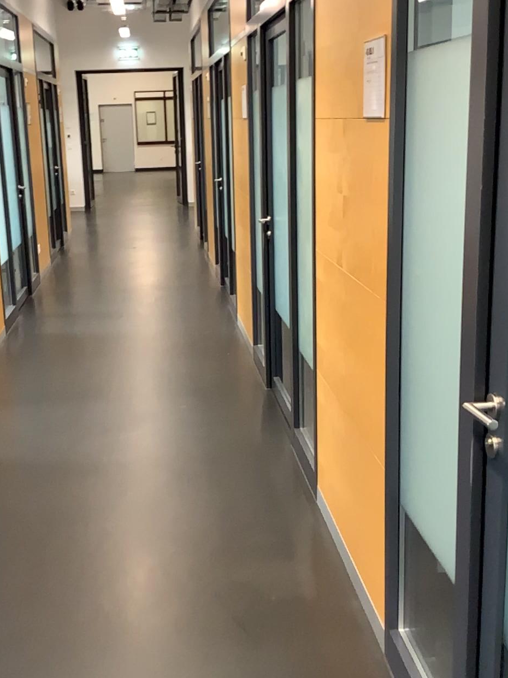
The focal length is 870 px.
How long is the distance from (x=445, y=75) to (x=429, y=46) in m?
0.16

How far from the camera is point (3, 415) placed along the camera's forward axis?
477cm

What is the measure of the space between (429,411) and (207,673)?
3.58ft

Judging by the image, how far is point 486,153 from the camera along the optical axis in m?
1.67

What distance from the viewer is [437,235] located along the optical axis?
1.97 metres

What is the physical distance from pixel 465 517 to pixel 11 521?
7.34 ft

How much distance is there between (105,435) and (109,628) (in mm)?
1717

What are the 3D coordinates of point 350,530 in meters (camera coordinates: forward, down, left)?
(3.10, 0.67, -0.34)

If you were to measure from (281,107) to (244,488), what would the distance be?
2.06 meters

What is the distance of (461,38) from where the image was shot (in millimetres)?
1677

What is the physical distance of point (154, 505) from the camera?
3.67 m

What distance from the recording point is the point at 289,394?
4.91 m

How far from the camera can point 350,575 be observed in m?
3.08

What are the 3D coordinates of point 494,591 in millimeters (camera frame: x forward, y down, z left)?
(1828, 513, -489)

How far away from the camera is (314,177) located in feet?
9.76

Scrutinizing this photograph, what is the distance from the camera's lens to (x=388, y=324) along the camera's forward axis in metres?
2.47

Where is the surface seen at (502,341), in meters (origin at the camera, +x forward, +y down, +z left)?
(1.68, 0.00, -0.47)
